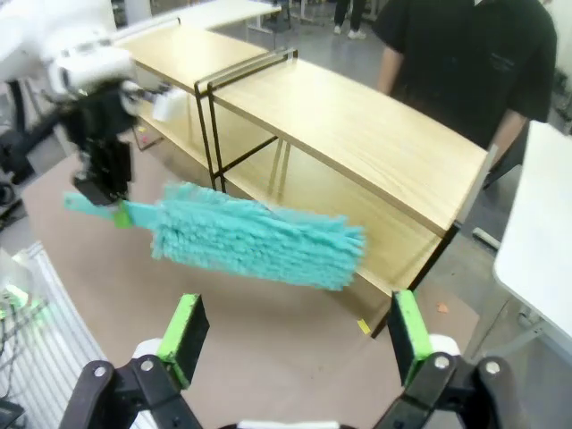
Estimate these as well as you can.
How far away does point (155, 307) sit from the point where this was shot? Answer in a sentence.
The depth is 23.8 inches.

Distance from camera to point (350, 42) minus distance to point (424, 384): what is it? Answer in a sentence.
I'd say 128.2 inches.

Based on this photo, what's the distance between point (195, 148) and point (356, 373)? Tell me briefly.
Approximately 21.9 inches.

